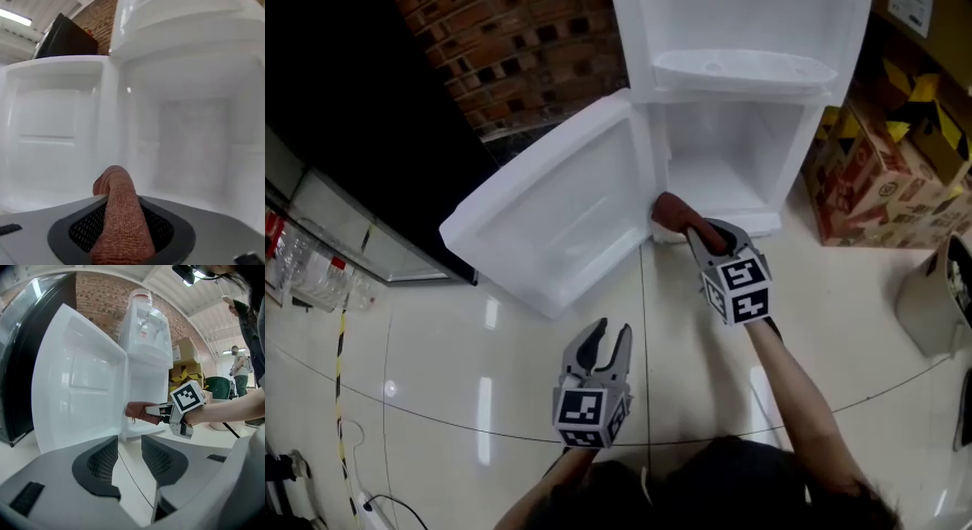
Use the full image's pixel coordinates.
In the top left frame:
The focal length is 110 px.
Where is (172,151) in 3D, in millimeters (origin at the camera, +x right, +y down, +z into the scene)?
(117, 53, 308)

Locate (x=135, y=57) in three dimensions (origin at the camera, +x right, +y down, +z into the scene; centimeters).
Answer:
(0.8, -14.7, 19.4)

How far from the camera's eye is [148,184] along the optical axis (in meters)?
0.294

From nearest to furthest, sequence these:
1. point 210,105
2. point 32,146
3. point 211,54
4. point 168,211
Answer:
point 168,211, point 211,54, point 32,146, point 210,105

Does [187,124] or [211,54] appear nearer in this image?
[211,54]

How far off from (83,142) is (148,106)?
176 millimetres

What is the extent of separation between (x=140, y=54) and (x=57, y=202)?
0.349 m

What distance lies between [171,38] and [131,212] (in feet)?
0.780

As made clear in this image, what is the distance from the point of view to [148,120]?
270mm

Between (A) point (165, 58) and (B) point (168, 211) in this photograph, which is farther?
(A) point (165, 58)

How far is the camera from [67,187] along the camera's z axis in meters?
0.190

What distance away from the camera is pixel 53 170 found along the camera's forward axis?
188 mm

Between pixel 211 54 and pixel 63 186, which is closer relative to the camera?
pixel 211 54

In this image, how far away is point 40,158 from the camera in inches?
7.22

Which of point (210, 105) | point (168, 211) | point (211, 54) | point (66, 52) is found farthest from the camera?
point (66, 52)

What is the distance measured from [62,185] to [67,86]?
0.699 feet

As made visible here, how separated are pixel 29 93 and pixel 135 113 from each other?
25.2 centimetres

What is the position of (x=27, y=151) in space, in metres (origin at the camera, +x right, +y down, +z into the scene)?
(-0.226, 0.041, 0.177)

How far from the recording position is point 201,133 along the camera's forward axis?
28.1 cm

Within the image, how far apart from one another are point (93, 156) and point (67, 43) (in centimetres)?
78.9

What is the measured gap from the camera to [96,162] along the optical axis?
17.8 centimetres

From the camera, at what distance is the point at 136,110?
20.9cm

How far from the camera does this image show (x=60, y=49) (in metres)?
0.500
